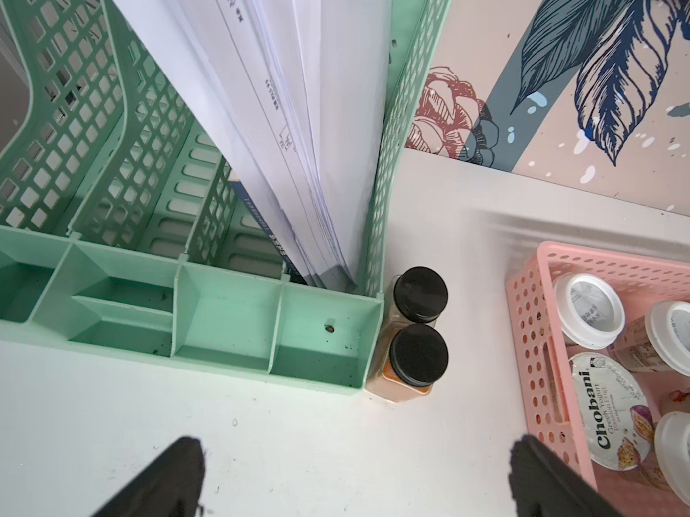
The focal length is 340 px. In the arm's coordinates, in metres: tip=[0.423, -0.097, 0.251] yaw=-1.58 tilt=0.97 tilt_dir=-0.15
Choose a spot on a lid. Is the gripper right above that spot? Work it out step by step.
Lid: at (613, 405)
Going straight down, the gripper lands at: (304, 447)
Offset right in the image ≈ 0.284 m
Offset up in the image ≈ 0.032 m
Image right, in the arm's axes = (cos(yaw), sin(yaw)) = (cos(-1.58), sin(-1.58)) = (-0.009, -1.000)
Image up, in the arm's axes = (-sin(yaw), cos(yaw)) = (1.000, -0.009)
Move = offset right · image right + offset up · image up = 0.284 · (-0.009, -1.000) + 0.032 · (1.000, -0.009) = (0.029, -0.284) m
Goal = tip + move = (0.423, -0.097) + (0.029, -0.284) = (0.452, -0.381) m
Length of the move = √(0.029² + (-0.284)²) = 0.285 m
Lined up (within 0.02 m)? 0.285 ≥ 0.02, so no
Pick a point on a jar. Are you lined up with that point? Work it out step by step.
Jar: at (411, 359)
Going straight down, the gripper lands at: (304, 447)
Offset right in the image ≈ 0.068 m
Offset up in the image ≈ 0.054 m
Image right, in the arm's axes = (cos(yaw), sin(yaw)) = (cos(-1.58), sin(-1.58)) = (-0.009, -1.000)
Image up, in the arm's axes = (-sin(yaw), cos(yaw)) = (1.000, -0.009)
Move = offset right · image right + offset up · image up = 0.068 · (-0.009, -1.000) + 0.054 · (1.000, -0.009) = (0.053, -0.068) m
Goal = tip + move = (0.423, -0.097) + (0.053, -0.068) = (0.476, -0.165) m
Length of the move = √(0.053² + (-0.068)²) = 0.086 m
Lined up (within 0.02 m)? 0.086 ≥ 0.02, so no
